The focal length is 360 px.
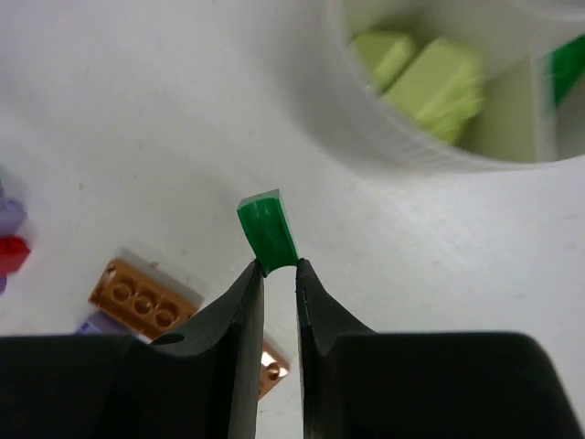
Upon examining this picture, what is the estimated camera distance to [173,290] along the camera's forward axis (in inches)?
9.43

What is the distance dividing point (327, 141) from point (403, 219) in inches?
2.72

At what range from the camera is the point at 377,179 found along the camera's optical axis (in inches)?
9.00

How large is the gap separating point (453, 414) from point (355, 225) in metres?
0.204

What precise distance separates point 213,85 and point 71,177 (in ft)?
0.365

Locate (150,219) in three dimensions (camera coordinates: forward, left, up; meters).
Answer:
(0.236, 0.094, 0.001)

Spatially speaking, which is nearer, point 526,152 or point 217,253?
point 526,152

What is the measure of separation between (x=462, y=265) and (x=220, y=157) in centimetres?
17.0

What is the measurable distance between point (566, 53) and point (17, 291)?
0.358 m

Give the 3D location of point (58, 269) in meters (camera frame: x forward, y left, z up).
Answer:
(0.241, 0.159, -0.032)

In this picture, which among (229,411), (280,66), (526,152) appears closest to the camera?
(229,411)

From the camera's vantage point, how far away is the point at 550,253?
229 millimetres

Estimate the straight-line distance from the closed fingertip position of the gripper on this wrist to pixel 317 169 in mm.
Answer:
98

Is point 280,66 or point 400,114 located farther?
point 280,66

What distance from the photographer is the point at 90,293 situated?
24.2 centimetres

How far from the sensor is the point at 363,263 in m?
0.234

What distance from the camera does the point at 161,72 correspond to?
22.7 centimetres

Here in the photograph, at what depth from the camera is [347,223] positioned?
0.760ft

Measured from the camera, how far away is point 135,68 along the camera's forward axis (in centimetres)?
22.7

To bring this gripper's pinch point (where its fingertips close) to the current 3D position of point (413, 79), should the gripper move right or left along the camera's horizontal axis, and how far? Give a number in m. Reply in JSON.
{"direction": "right", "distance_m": 0.053}

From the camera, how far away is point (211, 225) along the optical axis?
23.5 centimetres

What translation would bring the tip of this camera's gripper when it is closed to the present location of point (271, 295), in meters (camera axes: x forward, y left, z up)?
(0.089, 0.010, -0.029)

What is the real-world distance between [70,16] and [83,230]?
13.6cm

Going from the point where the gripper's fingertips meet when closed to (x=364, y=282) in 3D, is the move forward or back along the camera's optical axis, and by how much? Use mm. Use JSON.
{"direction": "forward", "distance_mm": 86}

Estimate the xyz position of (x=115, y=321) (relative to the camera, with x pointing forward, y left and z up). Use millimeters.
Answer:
(236, 118, -65)

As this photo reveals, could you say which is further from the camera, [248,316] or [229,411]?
[248,316]

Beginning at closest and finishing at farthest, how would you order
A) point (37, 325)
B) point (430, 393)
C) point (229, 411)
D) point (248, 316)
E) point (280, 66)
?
point (430, 393) → point (229, 411) → point (248, 316) → point (280, 66) → point (37, 325)
